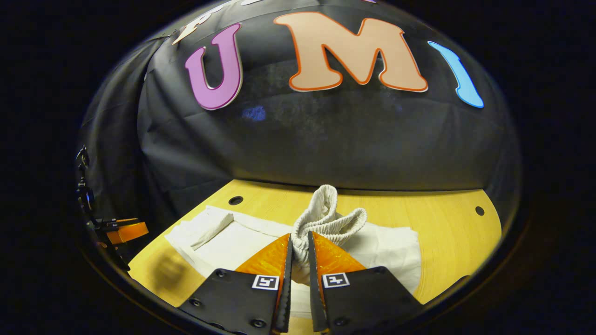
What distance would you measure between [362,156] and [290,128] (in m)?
0.23

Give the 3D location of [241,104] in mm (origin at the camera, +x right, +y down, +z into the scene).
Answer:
(-180, -237, 398)

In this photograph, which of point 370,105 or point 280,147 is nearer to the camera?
point 370,105

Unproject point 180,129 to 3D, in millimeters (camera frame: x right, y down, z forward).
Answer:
(-548, -222, 503)

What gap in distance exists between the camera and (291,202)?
0.42 metres

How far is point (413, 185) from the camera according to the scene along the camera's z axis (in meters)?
0.39

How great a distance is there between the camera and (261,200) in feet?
1.47

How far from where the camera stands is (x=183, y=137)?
54.1 cm

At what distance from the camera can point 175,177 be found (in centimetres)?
64.0

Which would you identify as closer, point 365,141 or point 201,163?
point 365,141

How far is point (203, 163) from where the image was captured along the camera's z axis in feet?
2.11

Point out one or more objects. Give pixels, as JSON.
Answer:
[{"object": "trousers", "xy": [218, 242]}]

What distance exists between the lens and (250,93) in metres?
0.37

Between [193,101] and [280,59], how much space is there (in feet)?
1.22

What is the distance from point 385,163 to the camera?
390 mm

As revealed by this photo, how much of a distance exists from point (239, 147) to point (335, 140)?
13.18 inches

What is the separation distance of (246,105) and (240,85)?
7.8 cm
